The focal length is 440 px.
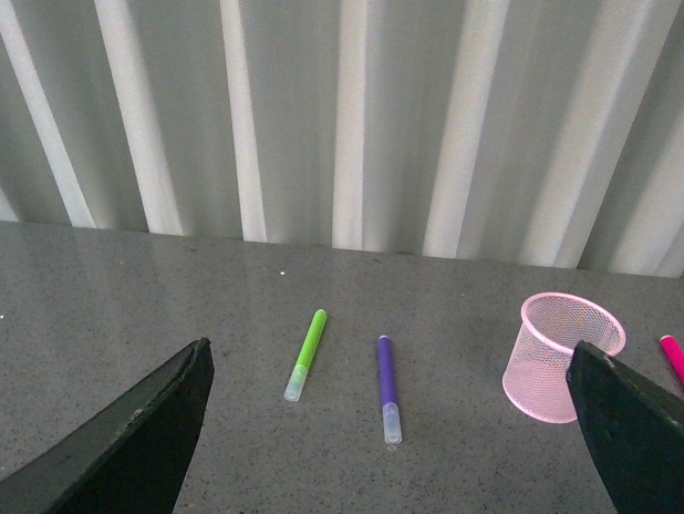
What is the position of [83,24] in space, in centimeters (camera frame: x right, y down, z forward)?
(-33.7, -30.3, 58.1)

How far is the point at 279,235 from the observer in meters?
0.707

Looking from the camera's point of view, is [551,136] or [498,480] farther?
[551,136]

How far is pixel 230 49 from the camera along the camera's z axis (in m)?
0.548

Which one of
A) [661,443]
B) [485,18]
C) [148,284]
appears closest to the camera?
[661,443]

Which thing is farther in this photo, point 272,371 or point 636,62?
point 636,62

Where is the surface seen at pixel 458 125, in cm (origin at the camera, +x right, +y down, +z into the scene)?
(15.5, -17.4, 58.6)

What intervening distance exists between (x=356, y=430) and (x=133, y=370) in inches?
9.59

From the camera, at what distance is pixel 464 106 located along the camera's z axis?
0.570 meters

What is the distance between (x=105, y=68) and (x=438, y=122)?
46.2cm

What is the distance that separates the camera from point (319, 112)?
0.618 m

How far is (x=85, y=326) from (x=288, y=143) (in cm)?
35.4

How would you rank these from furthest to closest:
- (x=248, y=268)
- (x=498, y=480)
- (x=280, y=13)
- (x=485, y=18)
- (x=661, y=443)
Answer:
(x=248, y=268) > (x=280, y=13) > (x=485, y=18) > (x=498, y=480) > (x=661, y=443)

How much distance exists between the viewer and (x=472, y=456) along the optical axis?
0.386 m

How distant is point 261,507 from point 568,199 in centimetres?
55.3

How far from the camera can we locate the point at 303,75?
594 millimetres

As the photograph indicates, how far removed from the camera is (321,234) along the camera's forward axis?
0.727 m

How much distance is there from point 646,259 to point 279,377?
58.5 centimetres

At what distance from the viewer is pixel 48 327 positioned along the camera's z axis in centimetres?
51.8

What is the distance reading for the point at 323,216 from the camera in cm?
70.5

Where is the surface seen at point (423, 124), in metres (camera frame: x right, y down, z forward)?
(0.115, -0.186, 0.623)

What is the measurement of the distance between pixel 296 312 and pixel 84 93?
17.19 inches

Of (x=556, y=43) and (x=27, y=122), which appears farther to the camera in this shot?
(x=27, y=122)
